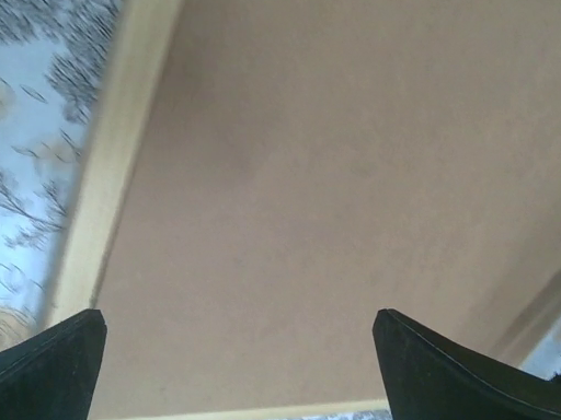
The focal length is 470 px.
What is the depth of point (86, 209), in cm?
17.7
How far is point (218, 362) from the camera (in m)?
0.249
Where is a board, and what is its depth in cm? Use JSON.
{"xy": [375, 150], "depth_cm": 21.9}
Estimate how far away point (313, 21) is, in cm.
17.7
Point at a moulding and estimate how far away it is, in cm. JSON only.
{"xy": [112, 150], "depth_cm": 16.8}
